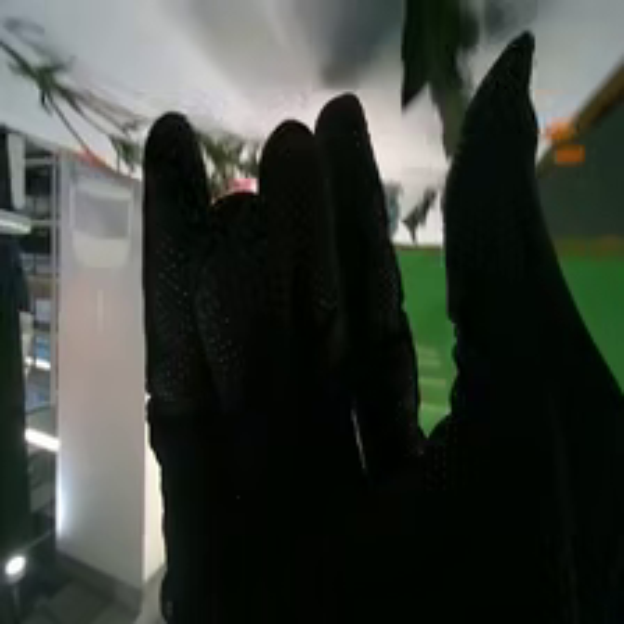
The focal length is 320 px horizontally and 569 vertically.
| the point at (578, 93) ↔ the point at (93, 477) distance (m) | 3.57 |
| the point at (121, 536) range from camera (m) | 2.80 |
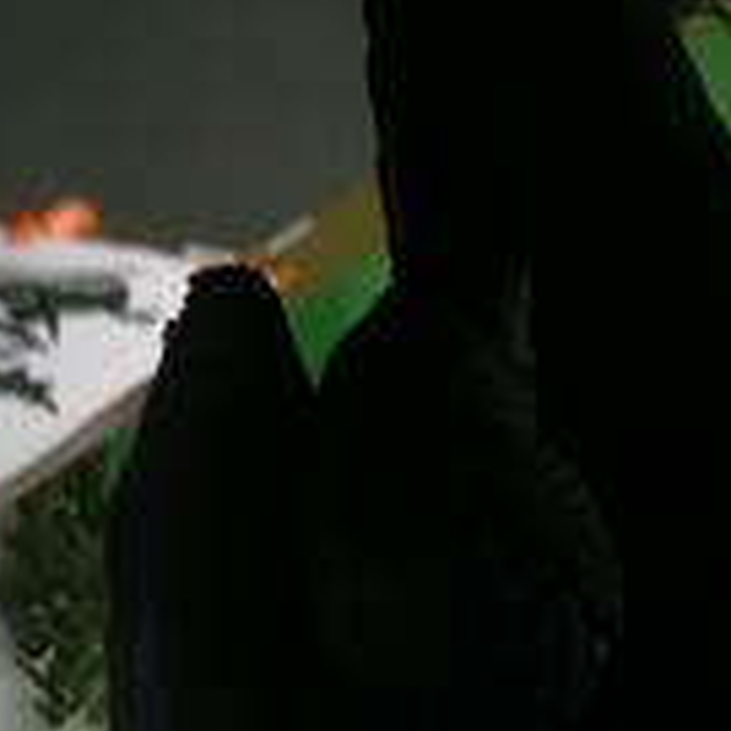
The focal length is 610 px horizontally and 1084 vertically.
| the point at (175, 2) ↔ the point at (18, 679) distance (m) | 3.28 |
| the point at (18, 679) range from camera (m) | 2.97 |
